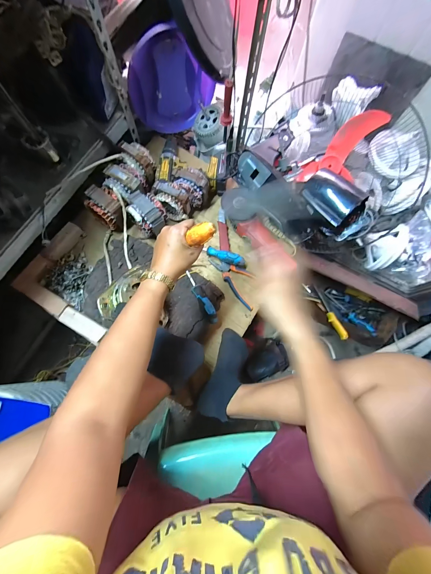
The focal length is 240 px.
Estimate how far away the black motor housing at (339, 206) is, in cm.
65.4
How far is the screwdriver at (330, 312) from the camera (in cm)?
89.4
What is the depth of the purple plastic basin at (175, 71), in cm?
74.7
